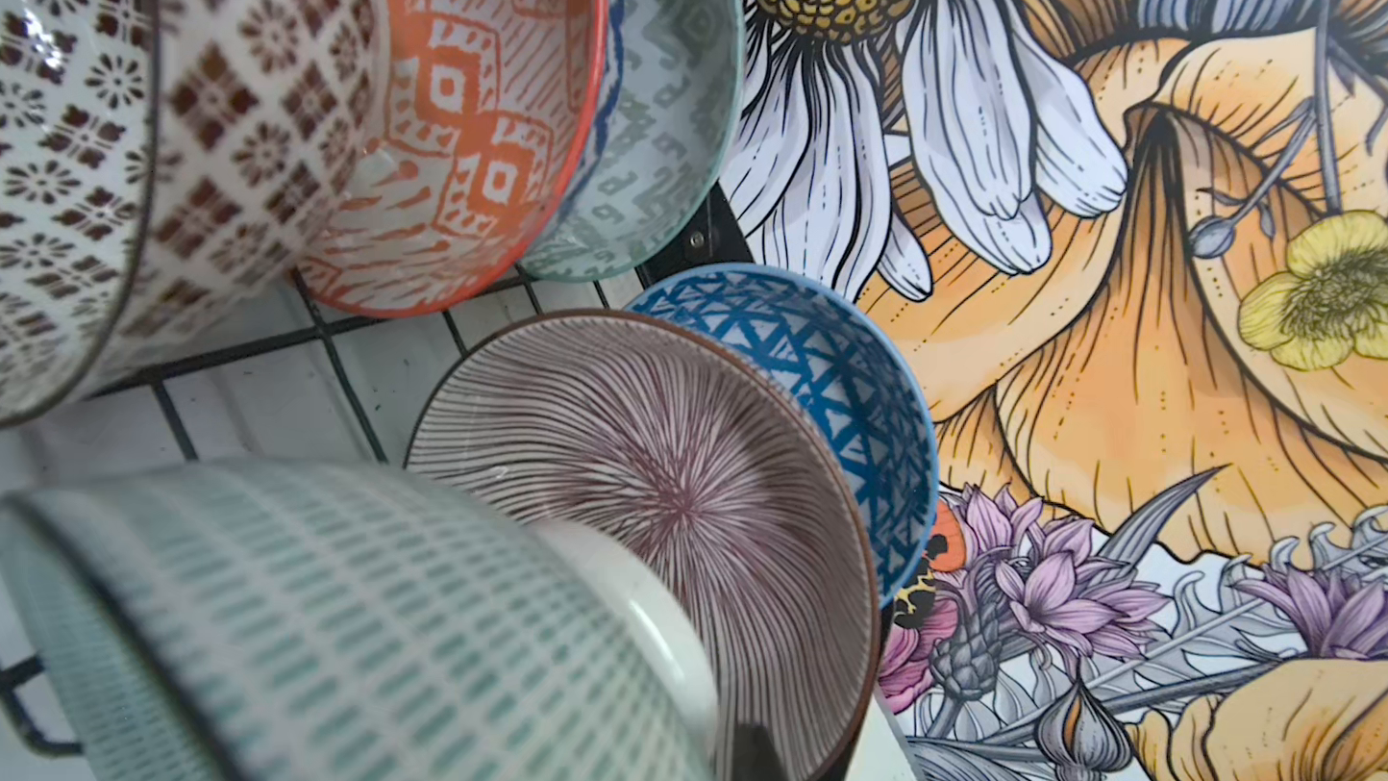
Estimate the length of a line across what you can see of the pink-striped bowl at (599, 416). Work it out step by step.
True span ≈ 10.4 cm
Opposite edges: (498, 334), (868, 695)
Span in pixels = √((868 - 498)² + (695 - 334)²) = 517 px
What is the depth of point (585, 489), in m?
0.187
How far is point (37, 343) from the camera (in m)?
0.101
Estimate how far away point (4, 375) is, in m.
0.094
